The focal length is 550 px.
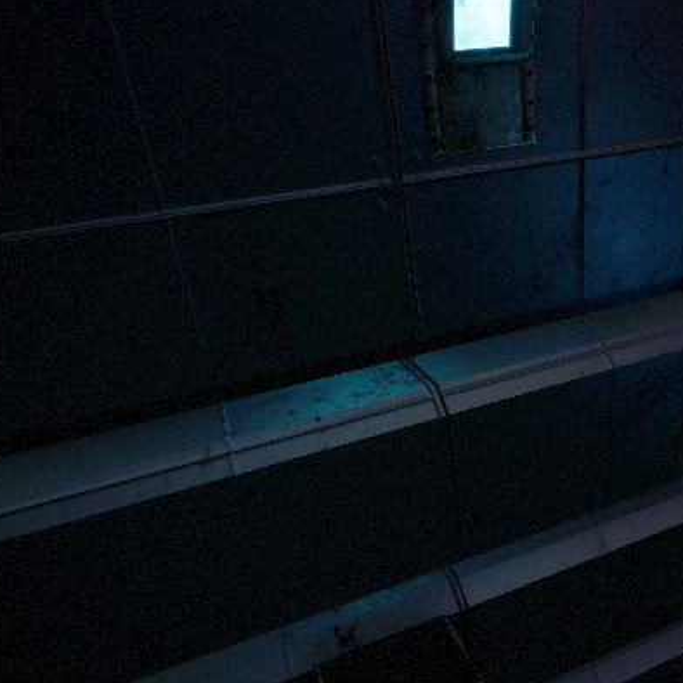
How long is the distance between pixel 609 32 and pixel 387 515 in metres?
1.93

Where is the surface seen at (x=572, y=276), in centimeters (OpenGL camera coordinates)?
(96, 26, -219)

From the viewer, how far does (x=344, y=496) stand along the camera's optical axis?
1972 millimetres

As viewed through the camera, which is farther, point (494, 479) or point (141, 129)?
point (494, 479)

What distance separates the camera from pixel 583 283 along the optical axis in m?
2.22

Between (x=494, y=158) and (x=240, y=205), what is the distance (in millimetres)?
906

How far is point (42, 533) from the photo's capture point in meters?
1.76

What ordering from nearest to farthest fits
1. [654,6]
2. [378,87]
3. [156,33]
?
[156,33], [378,87], [654,6]

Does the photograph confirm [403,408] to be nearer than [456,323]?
Yes

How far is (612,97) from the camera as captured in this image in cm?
203

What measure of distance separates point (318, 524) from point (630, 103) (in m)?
1.96

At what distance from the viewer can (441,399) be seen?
2.01 metres

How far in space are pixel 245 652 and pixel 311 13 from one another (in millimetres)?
2277

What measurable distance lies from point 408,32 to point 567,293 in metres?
1.13

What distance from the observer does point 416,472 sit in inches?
79.5

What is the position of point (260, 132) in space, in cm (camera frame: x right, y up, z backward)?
(-23, 63, -180)

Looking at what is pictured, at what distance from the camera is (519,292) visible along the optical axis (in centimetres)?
216

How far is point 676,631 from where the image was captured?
2.84m

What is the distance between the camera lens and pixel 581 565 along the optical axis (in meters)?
2.38

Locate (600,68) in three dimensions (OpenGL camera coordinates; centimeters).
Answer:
(95, 99, -199)

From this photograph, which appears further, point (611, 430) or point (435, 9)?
point (611, 430)

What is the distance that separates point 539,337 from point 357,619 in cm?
143

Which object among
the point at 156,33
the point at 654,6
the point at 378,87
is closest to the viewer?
the point at 156,33
